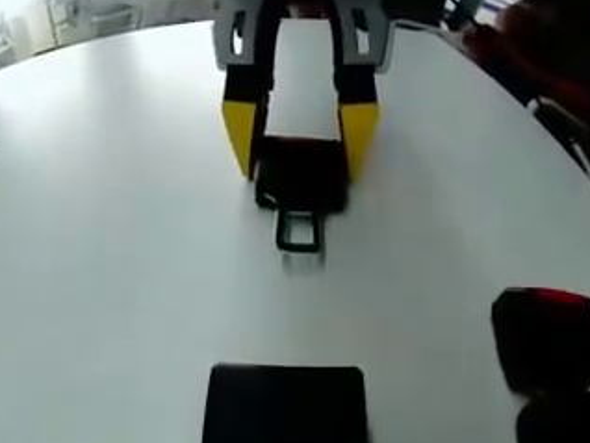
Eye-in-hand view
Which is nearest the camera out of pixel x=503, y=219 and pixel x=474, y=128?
pixel x=503, y=219
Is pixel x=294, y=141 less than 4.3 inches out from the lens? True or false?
False.
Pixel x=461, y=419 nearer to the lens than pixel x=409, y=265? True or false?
True.
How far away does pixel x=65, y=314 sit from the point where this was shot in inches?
7
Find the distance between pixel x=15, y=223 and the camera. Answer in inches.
9
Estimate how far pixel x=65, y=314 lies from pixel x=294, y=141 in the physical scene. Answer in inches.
6
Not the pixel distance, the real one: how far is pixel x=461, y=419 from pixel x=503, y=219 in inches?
6
